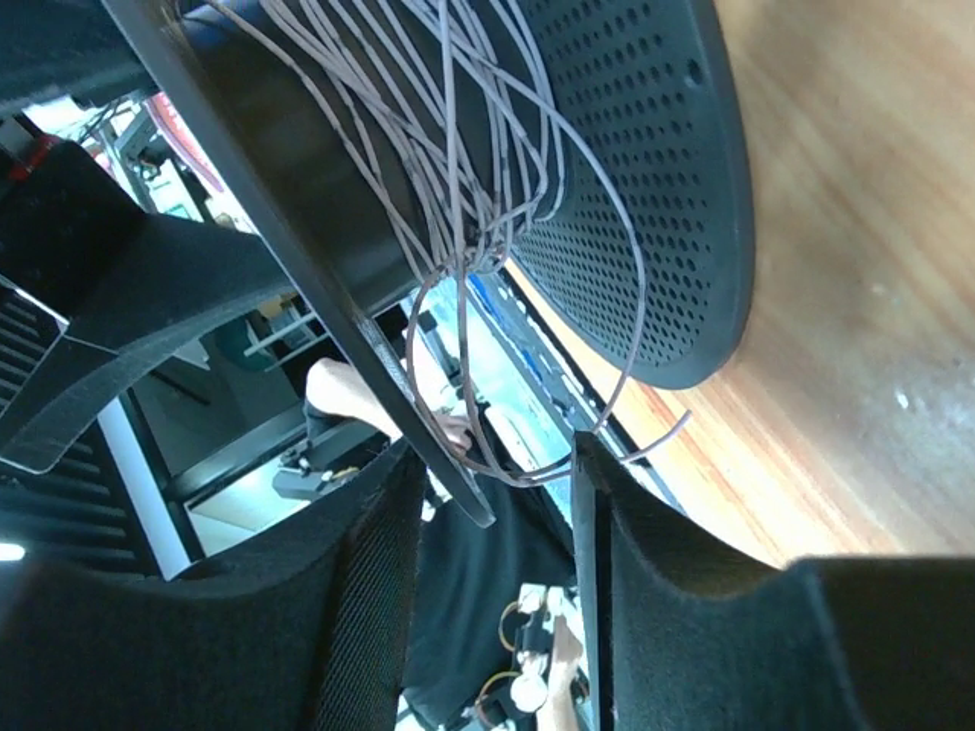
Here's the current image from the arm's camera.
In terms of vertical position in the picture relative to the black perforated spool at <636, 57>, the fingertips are further down.
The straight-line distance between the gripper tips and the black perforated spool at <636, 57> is 8.5 cm.
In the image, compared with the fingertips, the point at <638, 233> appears higher.
